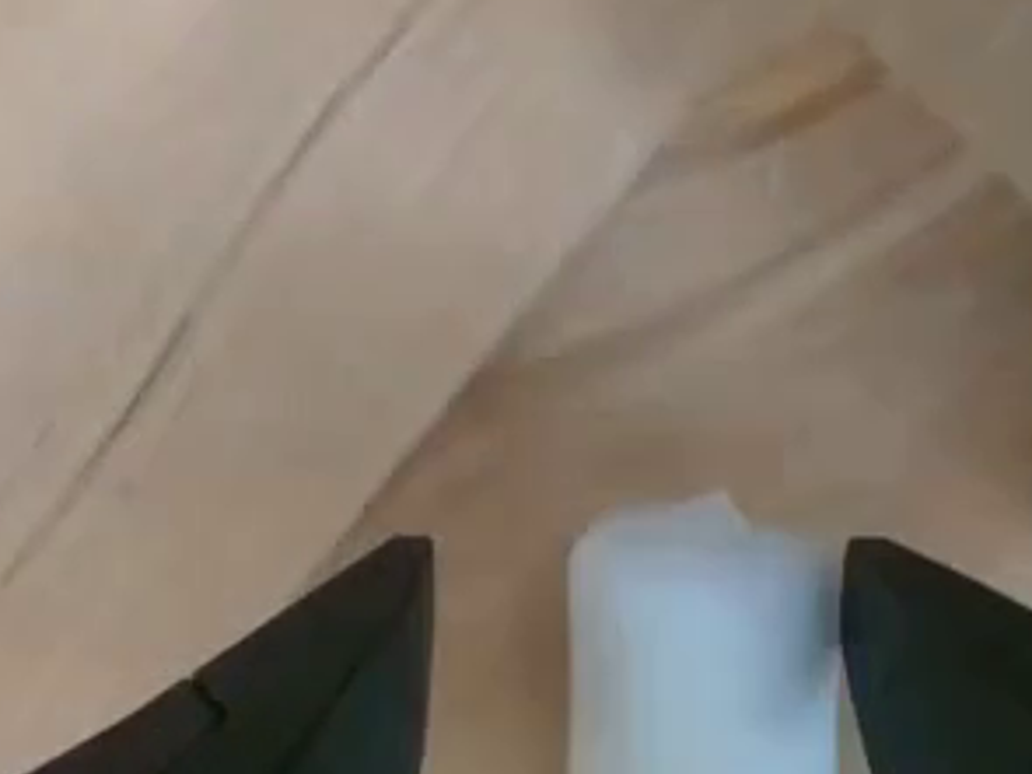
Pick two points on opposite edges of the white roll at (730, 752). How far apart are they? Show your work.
True size ≈ 2.8 cm
Edges: (571, 752), (834, 752)
Size in pixels = 834 - 571 = 263 px
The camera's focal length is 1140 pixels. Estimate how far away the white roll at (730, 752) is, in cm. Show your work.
Distance = focal length · true size / size in pixels = 1140 · 2.8 / 263 = 12.1 cm
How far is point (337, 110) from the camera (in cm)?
11.9
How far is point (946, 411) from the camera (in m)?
0.13
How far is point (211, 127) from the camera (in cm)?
11.7
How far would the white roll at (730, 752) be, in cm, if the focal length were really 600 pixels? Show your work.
Distance = focal length · true size / size in pixels = 600 · 2.8 / 263 = 6.4 cm
